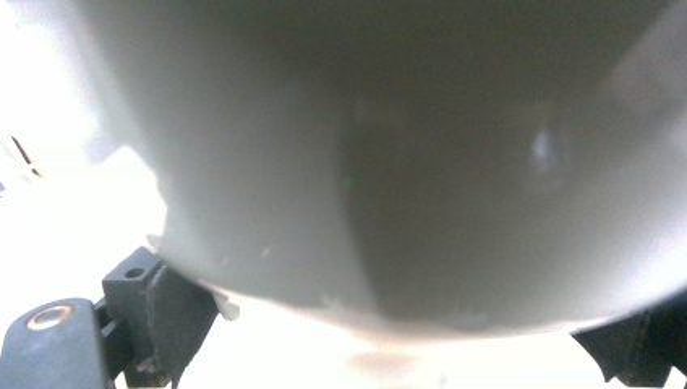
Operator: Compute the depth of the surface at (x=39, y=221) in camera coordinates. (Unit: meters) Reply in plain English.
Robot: Along the camera's viewing axis, the surface at (x=39, y=221) is 0.368m out.
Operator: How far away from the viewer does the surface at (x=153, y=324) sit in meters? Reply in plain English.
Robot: The depth of the surface at (x=153, y=324) is 0.067m.
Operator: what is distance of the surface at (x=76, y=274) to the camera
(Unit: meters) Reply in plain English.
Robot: The surface at (x=76, y=274) appears at a camera distance of 0.317m.
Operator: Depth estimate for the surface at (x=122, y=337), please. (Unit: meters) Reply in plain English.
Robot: From the viewpoint of this photo, the surface at (x=122, y=337) is 0.067m away.
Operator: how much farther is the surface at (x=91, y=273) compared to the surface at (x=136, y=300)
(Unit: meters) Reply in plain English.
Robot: Seen from the camera, the surface at (x=91, y=273) lies further off than the surface at (x=136, y=300) by about 0.252m.
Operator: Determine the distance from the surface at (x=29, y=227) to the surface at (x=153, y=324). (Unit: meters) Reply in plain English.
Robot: The surface at (x=153, y=324) lies at a distance from the surface at (x=29, y=227) of about 0.412m.
